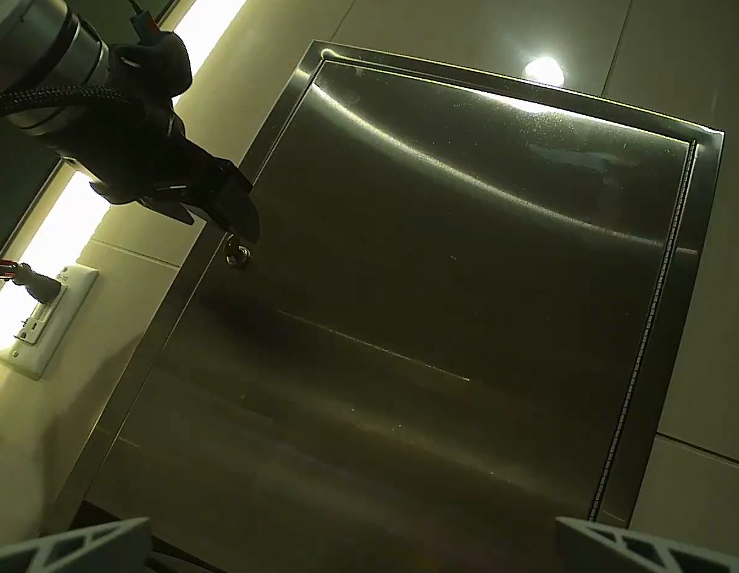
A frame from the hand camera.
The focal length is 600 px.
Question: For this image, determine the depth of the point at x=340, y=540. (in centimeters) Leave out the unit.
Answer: 43.3

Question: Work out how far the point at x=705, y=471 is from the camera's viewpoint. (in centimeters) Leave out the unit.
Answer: 42.2

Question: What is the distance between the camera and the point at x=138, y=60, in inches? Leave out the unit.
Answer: 15.5

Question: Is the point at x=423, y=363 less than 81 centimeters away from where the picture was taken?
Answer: Yes

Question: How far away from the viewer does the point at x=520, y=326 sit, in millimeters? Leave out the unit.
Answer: 491

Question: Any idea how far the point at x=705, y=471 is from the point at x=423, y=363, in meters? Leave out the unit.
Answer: 0.233

